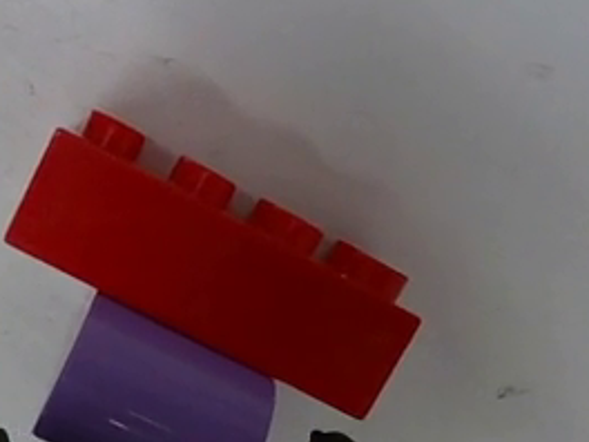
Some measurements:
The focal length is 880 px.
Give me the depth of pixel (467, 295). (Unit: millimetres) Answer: 169mm
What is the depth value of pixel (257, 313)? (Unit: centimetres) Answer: 13.4cm
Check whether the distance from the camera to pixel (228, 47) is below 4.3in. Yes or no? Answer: No
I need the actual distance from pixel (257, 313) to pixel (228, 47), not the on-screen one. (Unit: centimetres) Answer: 4.5cm
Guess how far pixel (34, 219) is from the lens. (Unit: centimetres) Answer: 12.9cm
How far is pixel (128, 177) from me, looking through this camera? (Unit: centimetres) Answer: 12.9cm
